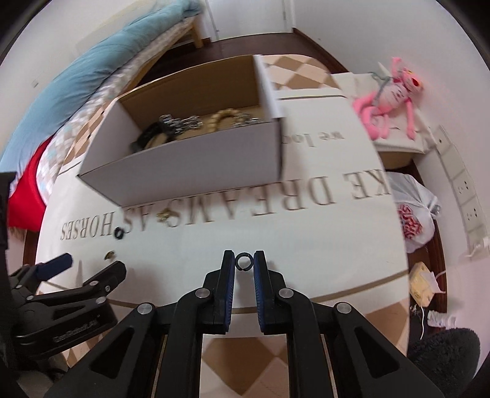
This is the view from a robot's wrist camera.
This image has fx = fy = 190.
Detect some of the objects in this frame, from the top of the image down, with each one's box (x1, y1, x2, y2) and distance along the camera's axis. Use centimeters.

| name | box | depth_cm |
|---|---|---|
| white cardboard box | [78, 55, 282, 207] | 13.1 |
| silver chain | [233, 113, 262, 128] | 19.5 |
| silver chain | [159, 115, 203, 135] | 20.6 |
| small gold jewelry | [156, 208, 178, 222] | 17.1 |

